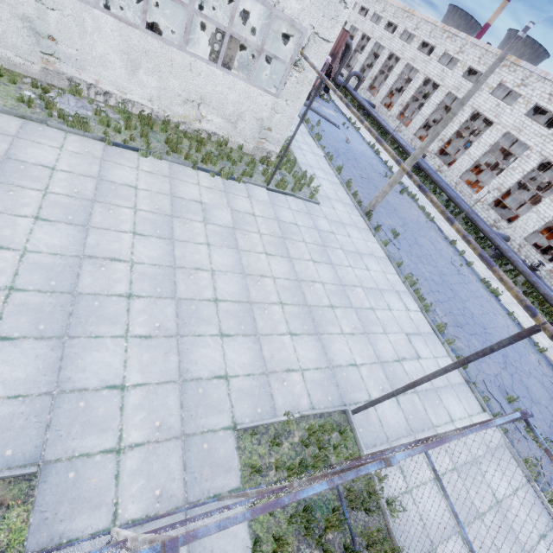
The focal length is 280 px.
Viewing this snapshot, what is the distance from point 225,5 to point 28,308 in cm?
3175

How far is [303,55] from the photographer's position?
34.4 ft

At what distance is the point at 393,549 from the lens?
5.38 meters

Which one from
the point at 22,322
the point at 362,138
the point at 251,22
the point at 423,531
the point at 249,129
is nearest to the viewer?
the point at 22,322

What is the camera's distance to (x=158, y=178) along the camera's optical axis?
9219mm

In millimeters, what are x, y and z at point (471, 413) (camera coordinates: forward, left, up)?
(9125, -6430, -4520)

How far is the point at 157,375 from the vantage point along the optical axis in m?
5.46

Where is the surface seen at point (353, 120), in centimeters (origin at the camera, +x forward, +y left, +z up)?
(3152, -881, 1778)

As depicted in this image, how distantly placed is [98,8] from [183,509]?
13400mm

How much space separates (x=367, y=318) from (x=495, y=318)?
10140 mm

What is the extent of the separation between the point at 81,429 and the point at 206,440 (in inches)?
81.0

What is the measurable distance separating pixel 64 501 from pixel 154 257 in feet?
16.2

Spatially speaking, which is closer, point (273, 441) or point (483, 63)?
point (273, 441)

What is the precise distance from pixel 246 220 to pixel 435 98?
34791 mm

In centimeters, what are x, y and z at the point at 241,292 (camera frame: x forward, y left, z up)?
(775, 98, -45)

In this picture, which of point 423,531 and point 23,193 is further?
point 23,193

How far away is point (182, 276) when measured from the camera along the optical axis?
7.21 m

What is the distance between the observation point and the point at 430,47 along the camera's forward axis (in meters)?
48.1

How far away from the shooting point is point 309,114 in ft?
78.4

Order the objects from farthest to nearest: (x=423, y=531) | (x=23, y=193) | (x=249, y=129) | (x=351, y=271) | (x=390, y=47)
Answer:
(x=390, y=47) → (x=249, y=129) → (x=351, y=271) → (x=23, y=193) → (x=423, y=531)

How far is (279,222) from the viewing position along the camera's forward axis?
36.0ft

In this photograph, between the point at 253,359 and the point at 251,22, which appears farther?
the point at 251,22

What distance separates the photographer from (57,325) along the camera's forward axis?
5195 millimetres
